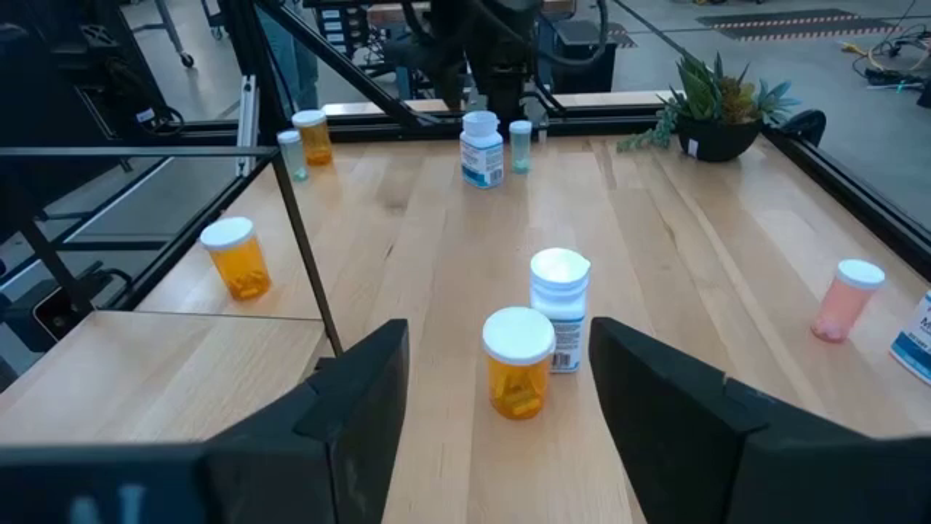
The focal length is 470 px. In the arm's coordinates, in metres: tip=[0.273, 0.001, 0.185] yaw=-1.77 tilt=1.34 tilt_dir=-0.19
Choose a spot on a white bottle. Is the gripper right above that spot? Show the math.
White bottle: pixel (560, 267)
Spot straight below the gripper: below the picture
Gap right in the picture ≈ 0.046 m
Gap up in the picture ≈ 0.182 m
Picture right, in the arm's axes = (cos(yaw), sin(yaw)) = (cos(-1.77), sin(-1.77)) = (-0.198, -0.980)
Picture up, in the arm's axes = (-sin(yaw), cos(yaw)) = (0.980, -0.198)
Move = gap right * picture right + gap up * picture up = 0.046 * (-0.198, -0.980) + 0.182 * (0.980, -0.198) = (0.169, -0.081) m
New position = tip + move = (0.273, 0.001) + (0.169, -0.081) = (0.442, -0.080) m
Length of the move = sqrt(0.169^2 + (-0.081)^2) = 0.187 m
Lined up (within 0.02 m)? 0.187 >= 0.02, so no
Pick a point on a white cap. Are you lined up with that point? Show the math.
White cap: pixel (518, 335)
Spot straight below the gripper: below the picture
Gap right in the picture ≈ 0.013 m
Gap up in the picture ≈ 0.136 m
Picture right, in the arm's axes = (cos(yaw), sin(yaw)) = (cos(-1.77), sin(-1.77)) = (-0.198, -0.980)
Picture up, in the arm's axes = (-sin(yaw), cos(yaw)) = (0.980, -0.198)
Move = gap right * picture right + gap up * picture up = 0.013 * (-0.198, -0.980) + 0.136 * (0.980, -0.198) = (0.131, -0.040) m
New position = tip + move = (0.273, 0.001) + (0.131, -0.040) = (0.404, -0.039) m
Length of the move = sqrt(0.131^2 + (-0.040)^2) = 0.137 m
Lined up (within 0.02 m)? 0.137 >= 0.02, so no
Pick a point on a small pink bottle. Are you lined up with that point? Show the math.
Small pink bottle: pixel (858, 277)
Spot straight below the gripper: below the picture
Gap right in the picture ≈ 0.253 m
Gap up in the picture ≈ 0.181 m
Picture right, in the arm's axes = (cos(yaw), sin(yaw)) = (cos(-1.77), sin(-1.77)) = (-0.198, -0.980)
Picture up, in the arm's axes = (-sin(yaw), cos(yaw)) = (0.980, -0.198)
Move = gap right * picture right + gap up * picture up = 0.253 * (-0.198, -0.980) + 0.181 * (0.980, -0.198) = (0.127, -0.284) m
New position = tip + move = (0.273, 0.001) + (0.127, -0.284) = (0.400, -0.283) m
Length of the move = sqrt(0.127^2 + (-0.284)^2) = 0.311 m
Lined up (within 0.02 m)? 0.311 >= 0.02, so no
